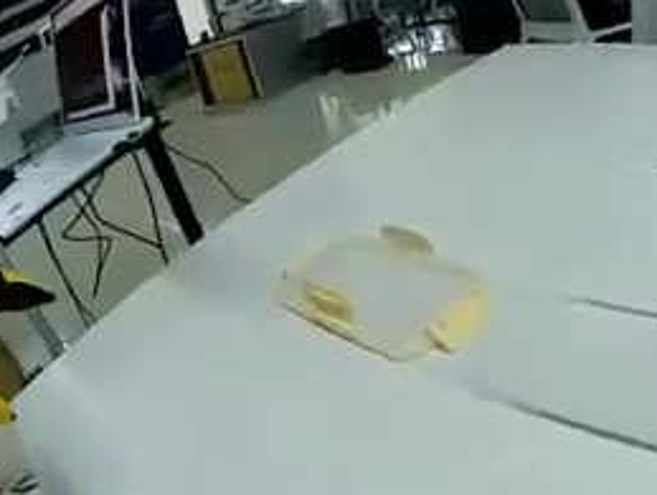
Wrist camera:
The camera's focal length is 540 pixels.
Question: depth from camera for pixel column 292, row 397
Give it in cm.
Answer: Around 37.9 cm.

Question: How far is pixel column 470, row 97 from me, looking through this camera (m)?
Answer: I'd say 0.845 m.

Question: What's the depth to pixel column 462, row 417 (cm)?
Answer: Roughly 30.9 cm from the viewpoint.

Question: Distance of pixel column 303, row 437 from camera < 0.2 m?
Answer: no

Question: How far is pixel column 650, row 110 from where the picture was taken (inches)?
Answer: Pixel column 650, row 110 sits about 23.8 in away.

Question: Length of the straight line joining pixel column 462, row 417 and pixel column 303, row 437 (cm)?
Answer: Straight line: 10.7 cm.

